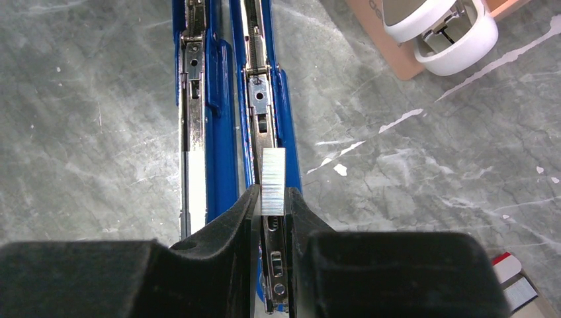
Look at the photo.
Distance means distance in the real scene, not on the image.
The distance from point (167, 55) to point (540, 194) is 10 inches.
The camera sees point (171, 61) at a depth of 8 inches.
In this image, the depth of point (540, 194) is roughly 7 inches.
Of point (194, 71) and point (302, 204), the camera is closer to point (302, 204).
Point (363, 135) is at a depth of 7 inches.
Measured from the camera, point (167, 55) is 8 inches away.
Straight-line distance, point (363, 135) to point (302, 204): 3 inches.
